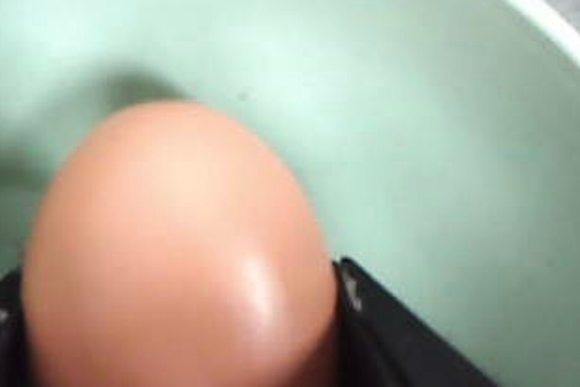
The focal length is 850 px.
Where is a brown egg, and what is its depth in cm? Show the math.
Location: (177, 284)
Edges: (27, 318), (333, 318)
Size in the image = 333 − 27 = 306 px
Actual size ≈ 3.8 cm
Distance = focal length × actual size / size in the image = 850 × 3.8 / 306 = 10.6 cm
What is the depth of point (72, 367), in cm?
10.1
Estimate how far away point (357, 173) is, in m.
0.149
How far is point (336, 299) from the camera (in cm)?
11.3
